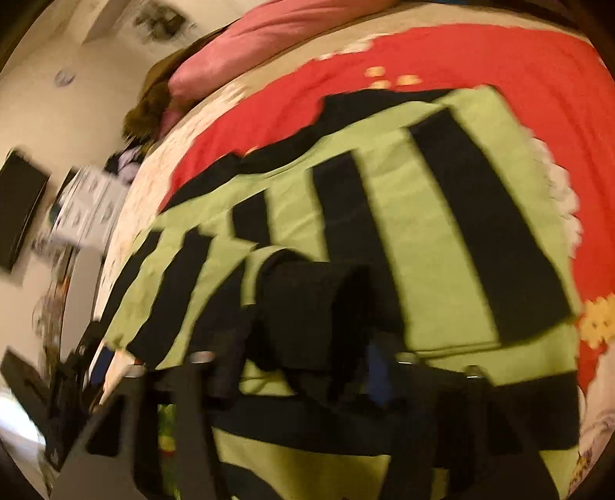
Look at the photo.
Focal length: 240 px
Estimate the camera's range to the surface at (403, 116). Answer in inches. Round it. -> 6 inches
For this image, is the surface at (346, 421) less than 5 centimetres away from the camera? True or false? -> False
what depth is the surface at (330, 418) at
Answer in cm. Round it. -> 11 centimetres
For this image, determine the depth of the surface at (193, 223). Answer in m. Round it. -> 0.26 metres
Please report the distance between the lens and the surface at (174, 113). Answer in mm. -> 732 millimetres
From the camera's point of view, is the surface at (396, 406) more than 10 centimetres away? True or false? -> False
